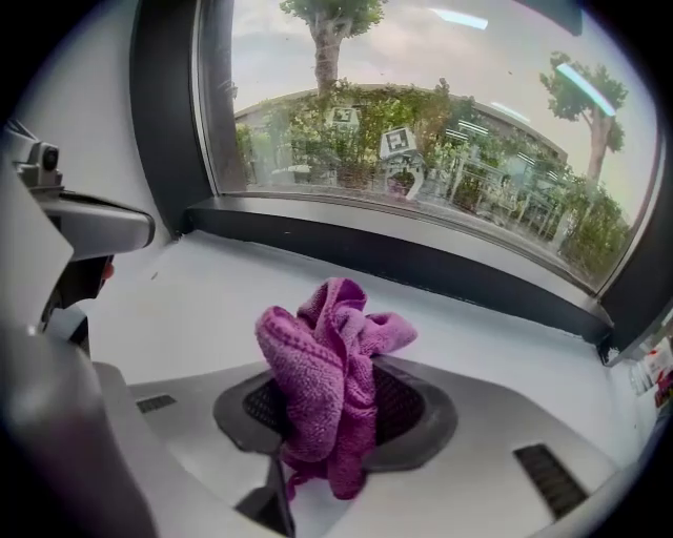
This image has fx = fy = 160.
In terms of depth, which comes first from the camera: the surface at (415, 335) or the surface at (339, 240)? surface at (415, 335)
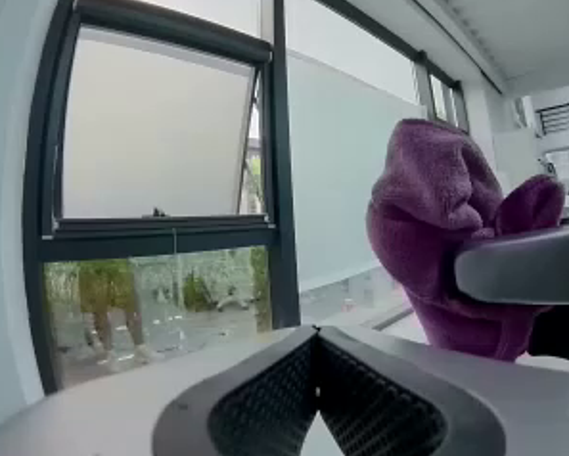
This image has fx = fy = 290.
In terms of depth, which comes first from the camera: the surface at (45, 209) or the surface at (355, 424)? surface at (355, 424)
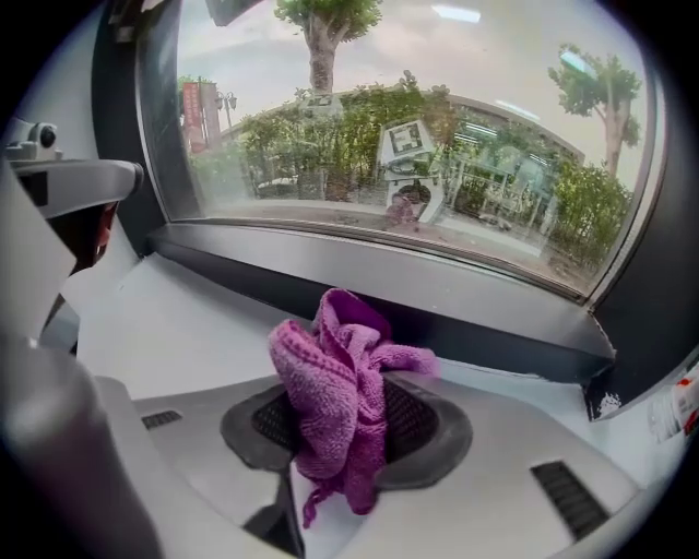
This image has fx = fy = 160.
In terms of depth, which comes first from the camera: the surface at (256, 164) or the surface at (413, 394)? surface at (413, 394)
